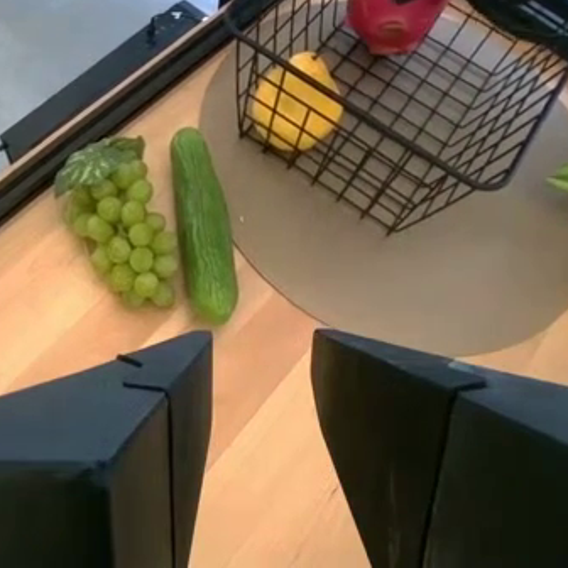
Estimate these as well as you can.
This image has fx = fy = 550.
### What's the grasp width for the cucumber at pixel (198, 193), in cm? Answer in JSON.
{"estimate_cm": 4.0}

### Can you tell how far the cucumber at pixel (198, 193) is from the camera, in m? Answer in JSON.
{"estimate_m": 0.426}

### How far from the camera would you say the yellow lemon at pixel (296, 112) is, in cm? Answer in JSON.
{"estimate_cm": 43.9}

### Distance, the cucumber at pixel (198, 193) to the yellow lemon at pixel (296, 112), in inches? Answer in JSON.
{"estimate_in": 4.1}

